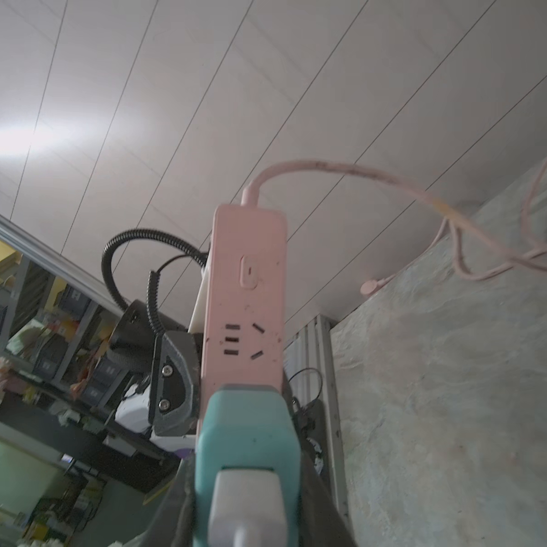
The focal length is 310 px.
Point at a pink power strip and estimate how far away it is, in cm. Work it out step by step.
Location: (244, 340)
Endpoints: (206, 310), (283, 314)
Span in pixels = sqrt((283 - 206)^2 + (314 - 310)^2) = 77 px
Real span ≈ 3.9 cm
Distance from the camera = focal length * real span / span in pixels = 310 * 3.9 / 77 = 15.7 cm
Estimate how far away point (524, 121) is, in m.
0.46
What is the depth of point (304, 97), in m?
0.49
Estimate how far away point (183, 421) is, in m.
0.23
